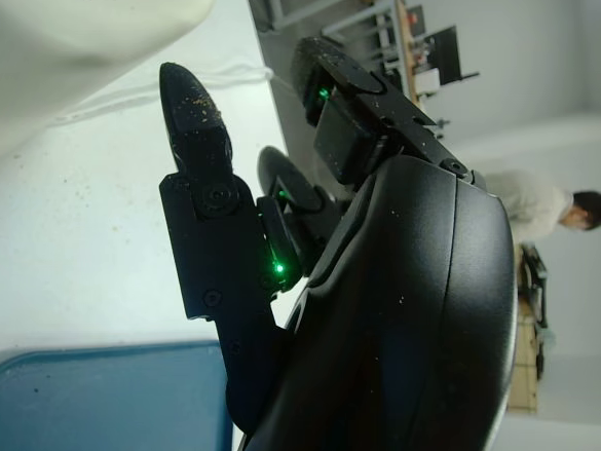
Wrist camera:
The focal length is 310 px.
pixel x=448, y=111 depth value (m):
3.2
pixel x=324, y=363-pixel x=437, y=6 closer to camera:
pixel x=324, y=363
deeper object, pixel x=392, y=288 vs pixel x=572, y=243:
pixel x=572, y=243
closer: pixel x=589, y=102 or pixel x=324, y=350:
pixel x=324, y=350
